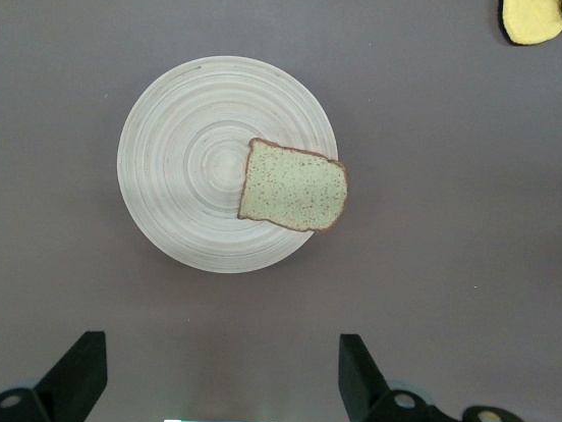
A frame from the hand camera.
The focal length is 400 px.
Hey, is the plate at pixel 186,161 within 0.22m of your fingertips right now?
nope
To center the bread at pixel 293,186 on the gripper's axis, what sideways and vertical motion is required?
right 7.0cm, then up 3.8cm
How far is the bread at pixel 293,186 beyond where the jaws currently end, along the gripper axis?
37.8cm
